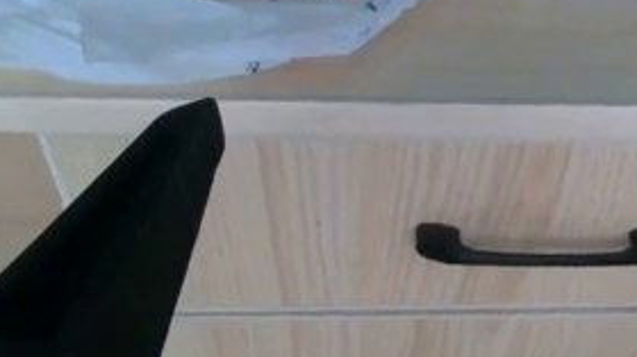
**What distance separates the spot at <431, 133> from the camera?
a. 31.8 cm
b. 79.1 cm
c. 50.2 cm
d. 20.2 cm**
a

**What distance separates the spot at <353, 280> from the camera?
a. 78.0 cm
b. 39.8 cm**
b

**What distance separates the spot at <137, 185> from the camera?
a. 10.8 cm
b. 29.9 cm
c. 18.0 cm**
a

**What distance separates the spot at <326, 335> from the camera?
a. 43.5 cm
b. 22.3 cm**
a

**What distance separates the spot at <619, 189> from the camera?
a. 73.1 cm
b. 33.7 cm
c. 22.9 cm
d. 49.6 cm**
b

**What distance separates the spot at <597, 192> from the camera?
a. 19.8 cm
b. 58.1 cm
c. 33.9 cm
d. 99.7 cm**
c

